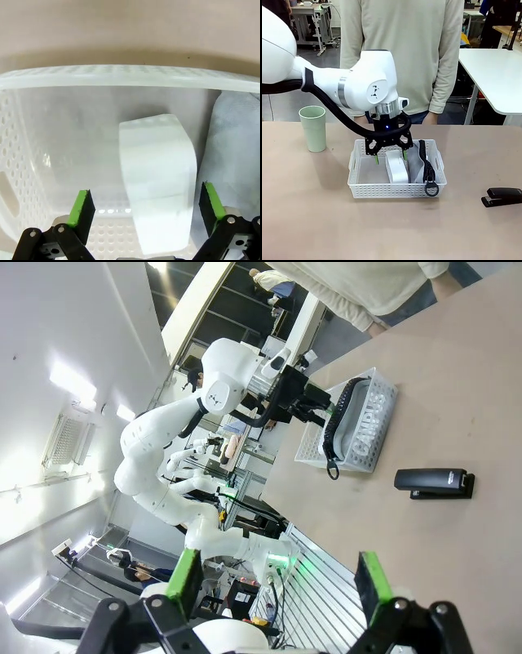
What's the camera's distance to the basket at pixel (306, 449)? Round it. Tell me briefly. Depth: 81 cm.
How far is point (16, 354) from me, looking through this camera? Round it. Tell me briefly. Somewhere near 138 cm.
From where this photo was taken, how far away is point (378, 288)? Round it. Tell me briefly. Its depth is about 64 cm.
Need depth of point (42, 343) from the camera. Round it. Tell me briefly. 161 cm or so.
Does point (129, 511) lie beyond 300 cm of the camera? Write 1 for yes and 0 for no. 1
nearer the camera? point (375, 616) or point (237, 432)
Tell me briefly. It looks like point (375, 616) is nearer.
